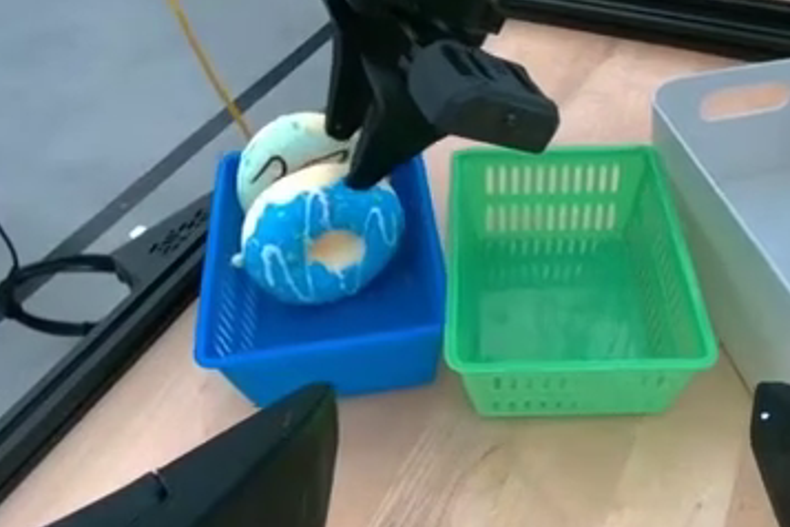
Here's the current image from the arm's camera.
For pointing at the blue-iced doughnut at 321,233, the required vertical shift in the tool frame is down.
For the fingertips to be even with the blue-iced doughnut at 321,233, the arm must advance 0.244 metres.
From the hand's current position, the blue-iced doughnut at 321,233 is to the left.
